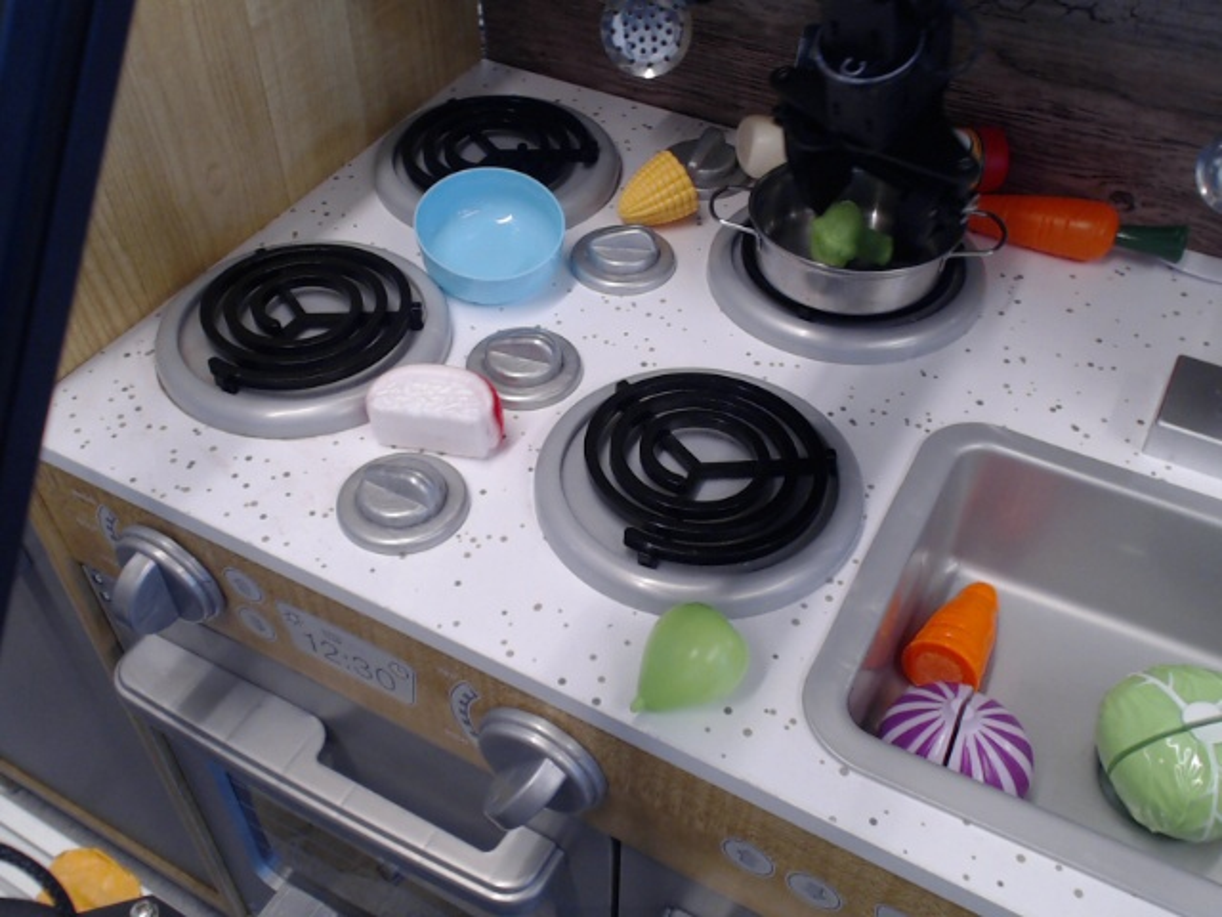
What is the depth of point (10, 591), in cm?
18.5
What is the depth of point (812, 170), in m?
0.526
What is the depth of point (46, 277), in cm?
16.7
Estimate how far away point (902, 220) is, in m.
0.499
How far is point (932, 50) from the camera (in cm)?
45.5
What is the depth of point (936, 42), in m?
0.454
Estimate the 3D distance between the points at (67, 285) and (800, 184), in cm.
41.7
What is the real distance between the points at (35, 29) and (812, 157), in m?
0.411
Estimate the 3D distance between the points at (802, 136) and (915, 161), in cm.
5.7
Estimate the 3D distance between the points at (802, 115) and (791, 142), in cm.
1.2
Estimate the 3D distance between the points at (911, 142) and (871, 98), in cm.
3.5
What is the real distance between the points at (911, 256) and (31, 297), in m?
0.420
